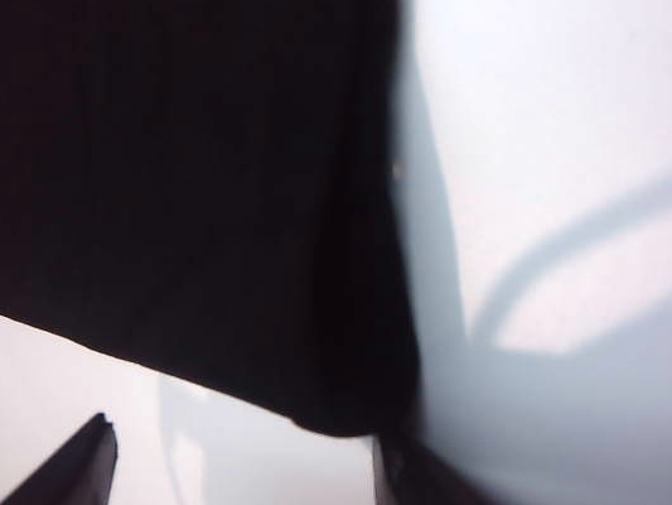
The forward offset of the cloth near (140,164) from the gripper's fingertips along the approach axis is 7.5 cm.
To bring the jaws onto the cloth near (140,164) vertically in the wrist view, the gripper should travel 1.2 cm up.
